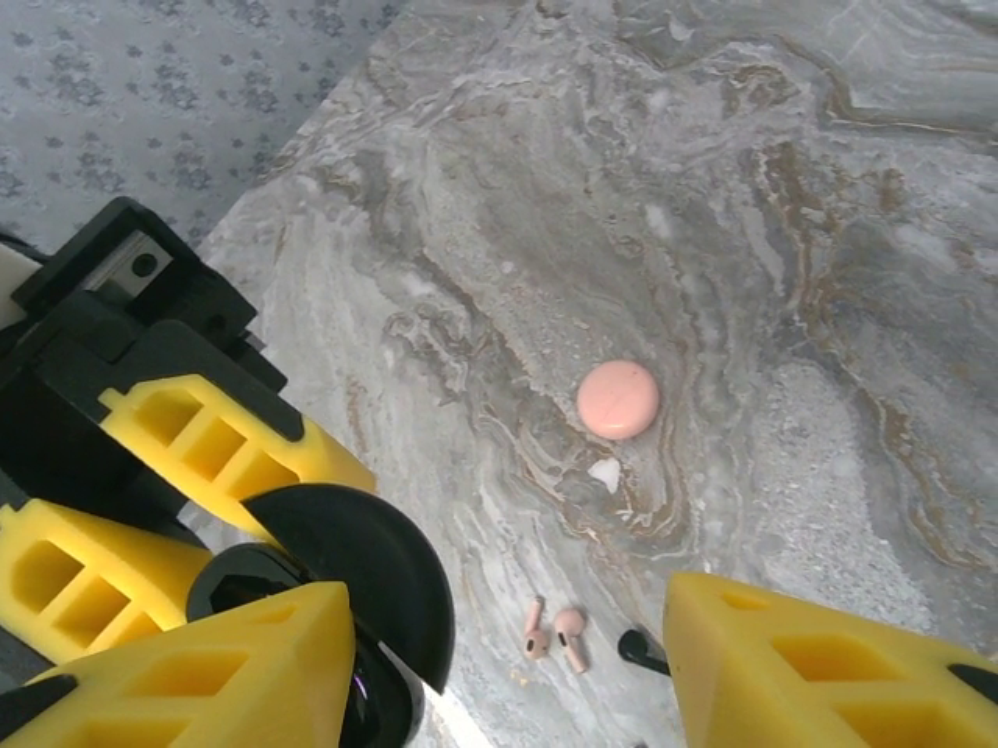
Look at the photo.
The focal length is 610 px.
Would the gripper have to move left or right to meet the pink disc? Right
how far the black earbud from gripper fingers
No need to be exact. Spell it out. Twenty-six centimetres
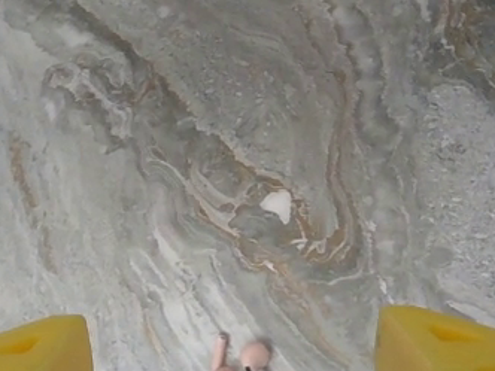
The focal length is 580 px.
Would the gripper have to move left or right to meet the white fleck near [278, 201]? Right
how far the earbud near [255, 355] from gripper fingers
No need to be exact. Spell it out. Twenty-five centimetres
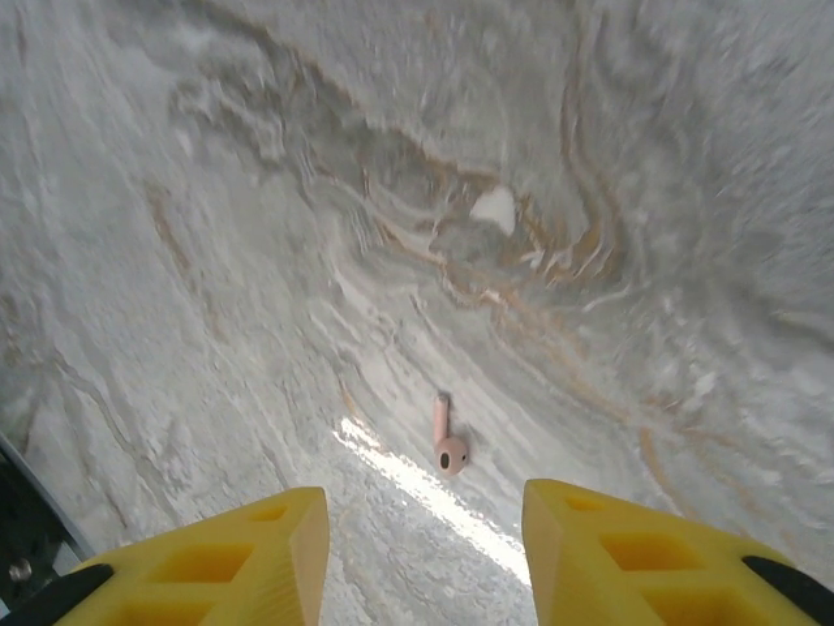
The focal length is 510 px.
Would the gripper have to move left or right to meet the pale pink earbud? Right
